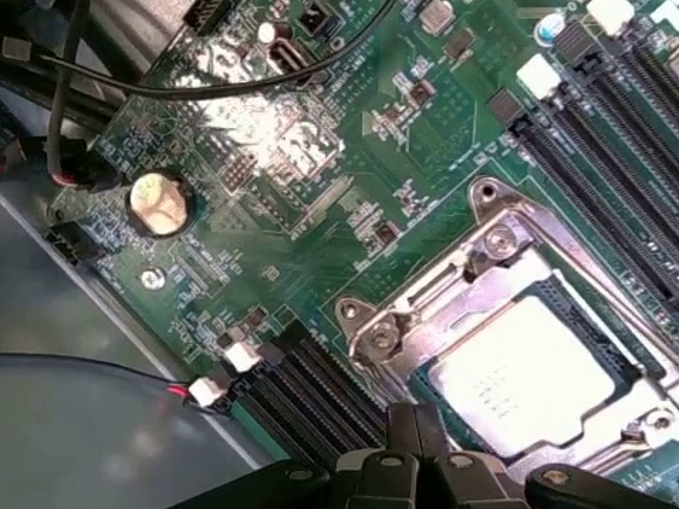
The distance separating the surface at <567, 165> and the coin battery at <159, 204> is roughly 12 cm.
The distance separating the cpu at <527, 370> and the surface at <519, 23> is roughly 10 cm.
The distance separating the surface at <331, 151> and the surface at <237, 84> is roughly 4 cm.
The distance separating the surface at <351, 420> and the surface at <327, 88> is roughly 11 cm.
The image puts the cpu at <527, 370> at a depth of 16 cm.
Of the surface at <343, 427> and the surface at <567, 165>, the one nearer the lens is the surface at <567, 165>.
